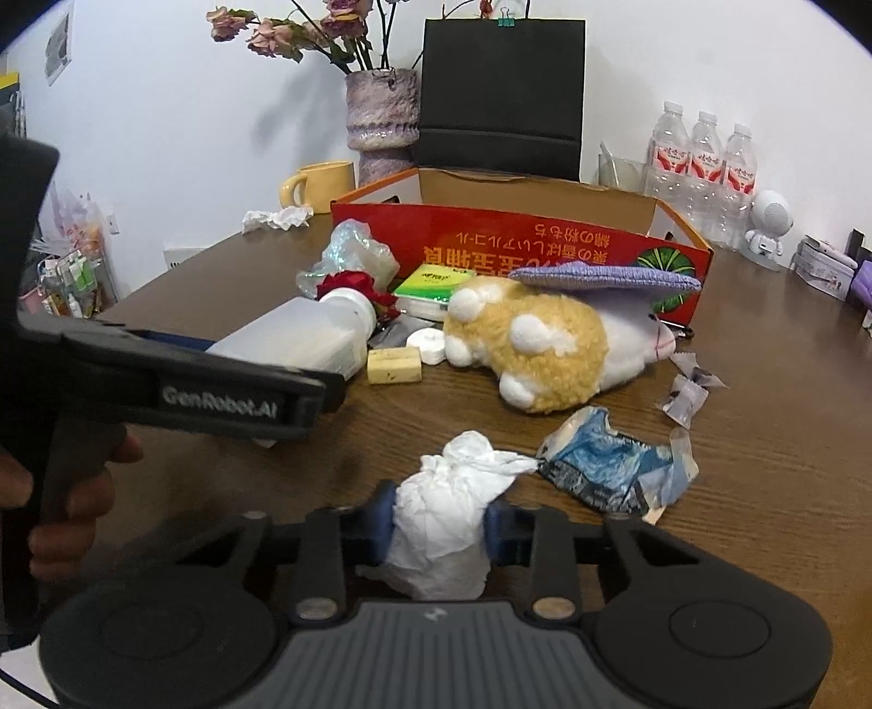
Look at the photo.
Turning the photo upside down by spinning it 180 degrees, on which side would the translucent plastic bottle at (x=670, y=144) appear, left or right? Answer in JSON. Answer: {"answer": "left"}
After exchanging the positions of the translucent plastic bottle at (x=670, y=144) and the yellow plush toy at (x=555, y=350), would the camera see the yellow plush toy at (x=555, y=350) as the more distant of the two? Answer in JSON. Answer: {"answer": "yes"}
